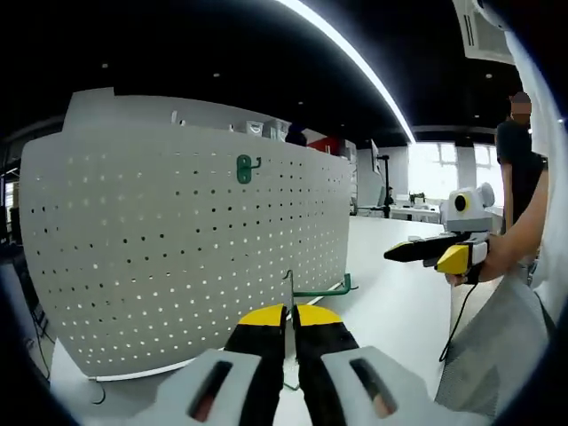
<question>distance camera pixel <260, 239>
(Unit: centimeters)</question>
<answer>Roughly 31.1 cm</answer>
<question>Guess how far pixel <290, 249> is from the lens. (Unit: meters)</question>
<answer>Roughly 0.366 m</answer>
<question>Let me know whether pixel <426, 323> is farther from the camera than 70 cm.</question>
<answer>No</answer>
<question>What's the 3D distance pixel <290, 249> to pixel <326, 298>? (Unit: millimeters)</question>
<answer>Roughly 209 mm</answer>
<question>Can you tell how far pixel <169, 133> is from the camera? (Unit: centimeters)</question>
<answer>Roughly 18.8 cm</answer>
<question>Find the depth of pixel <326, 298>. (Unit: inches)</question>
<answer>Roughly 18.3 in</answer>
